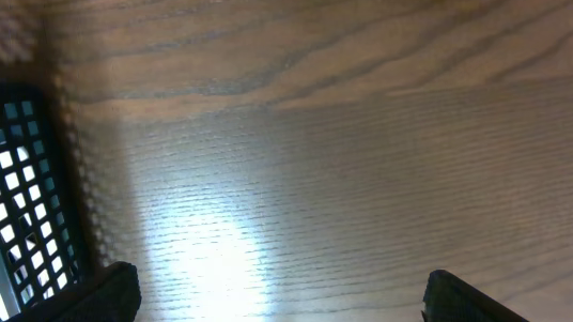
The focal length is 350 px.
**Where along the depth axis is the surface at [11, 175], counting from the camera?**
Approx. 0.189 meters

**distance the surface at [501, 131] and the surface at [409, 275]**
Approx. 0.124 meters

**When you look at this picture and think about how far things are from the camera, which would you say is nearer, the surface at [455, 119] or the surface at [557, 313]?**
The surface at [455, 119]

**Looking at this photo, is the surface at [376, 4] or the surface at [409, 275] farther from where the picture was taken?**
The surface at [409, 275]

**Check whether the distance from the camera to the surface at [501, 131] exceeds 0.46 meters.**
Nope

